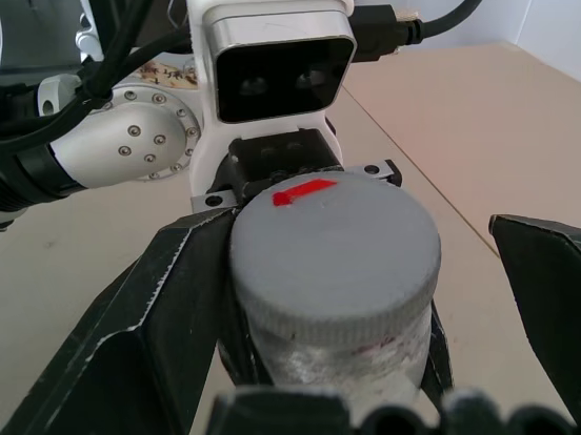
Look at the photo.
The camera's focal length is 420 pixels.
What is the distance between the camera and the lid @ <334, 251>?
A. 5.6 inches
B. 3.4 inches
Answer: B.
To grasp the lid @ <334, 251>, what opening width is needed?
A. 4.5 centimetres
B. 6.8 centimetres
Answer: A.
